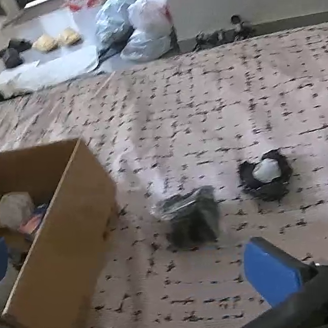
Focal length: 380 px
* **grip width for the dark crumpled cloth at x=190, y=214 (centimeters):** 5.1
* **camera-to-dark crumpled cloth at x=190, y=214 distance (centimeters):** 33.8
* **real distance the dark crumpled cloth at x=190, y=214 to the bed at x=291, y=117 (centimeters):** 19.4
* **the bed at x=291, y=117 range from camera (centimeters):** 42.8
